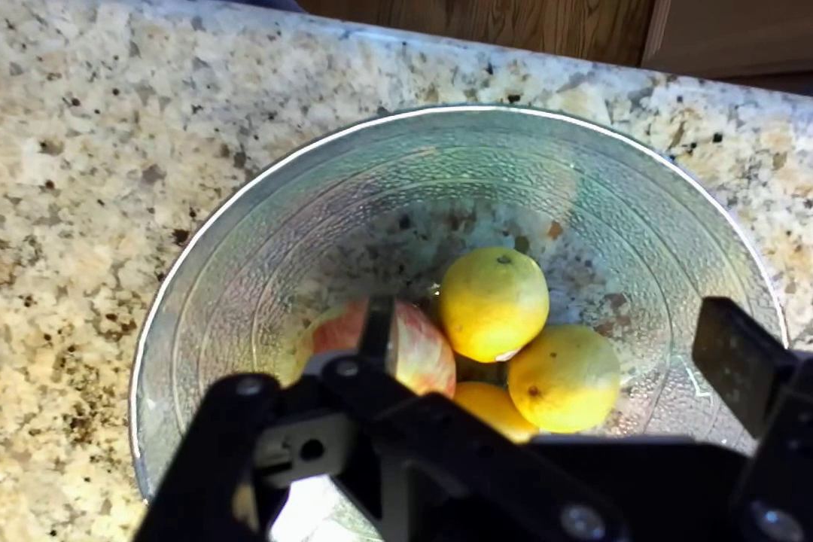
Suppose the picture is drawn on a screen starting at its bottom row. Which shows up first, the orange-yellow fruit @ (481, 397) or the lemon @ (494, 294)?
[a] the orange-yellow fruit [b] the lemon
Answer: a
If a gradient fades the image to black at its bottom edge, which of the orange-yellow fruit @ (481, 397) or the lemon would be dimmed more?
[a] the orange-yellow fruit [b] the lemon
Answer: a
